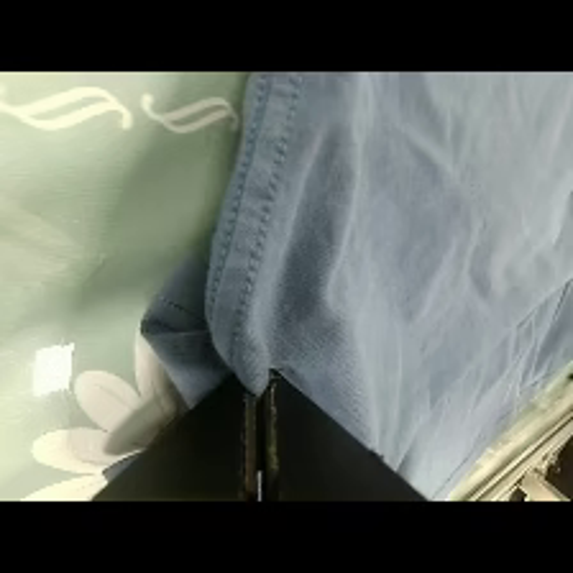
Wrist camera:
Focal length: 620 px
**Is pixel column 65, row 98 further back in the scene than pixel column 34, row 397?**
No.

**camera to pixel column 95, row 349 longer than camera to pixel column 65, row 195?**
Yes.

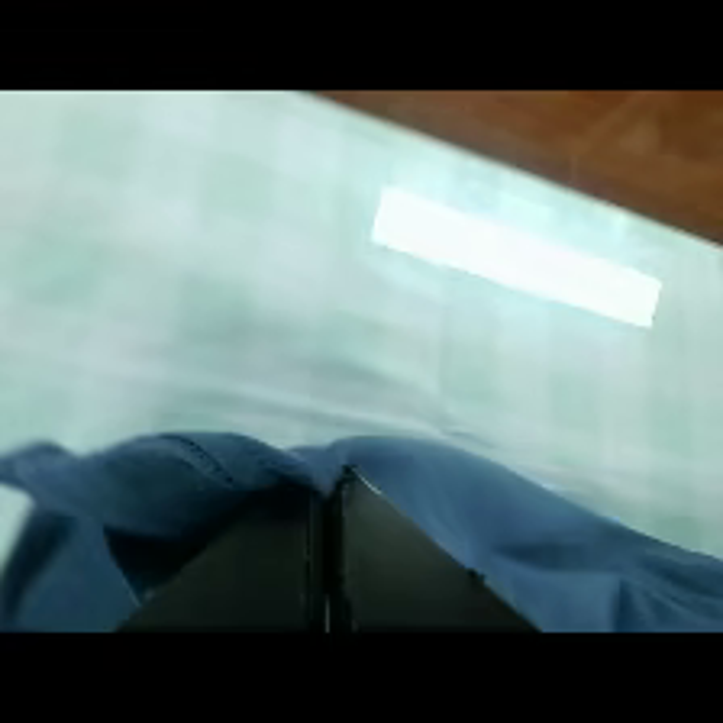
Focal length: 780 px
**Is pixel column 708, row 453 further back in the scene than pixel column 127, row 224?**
Yes.

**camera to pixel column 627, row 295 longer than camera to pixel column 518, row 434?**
Yes.

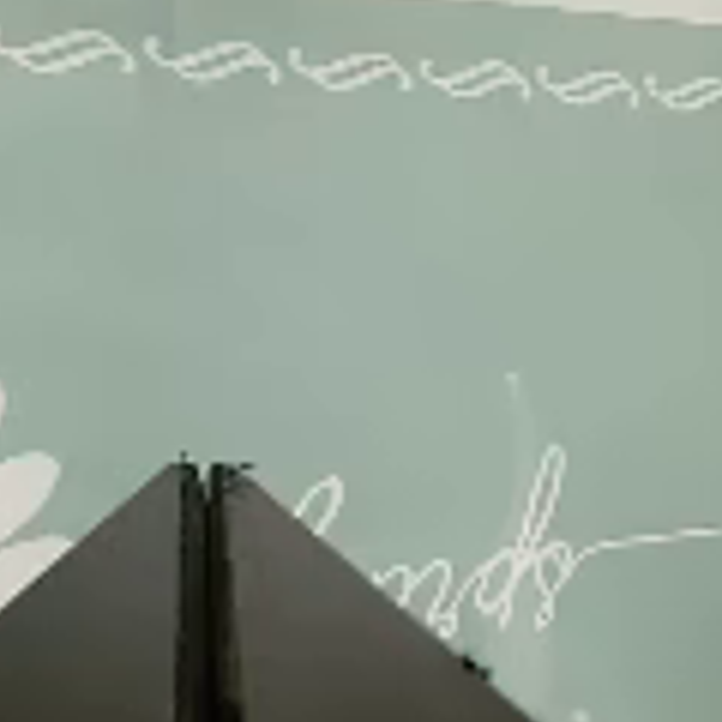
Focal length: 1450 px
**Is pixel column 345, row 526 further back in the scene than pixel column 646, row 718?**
No.

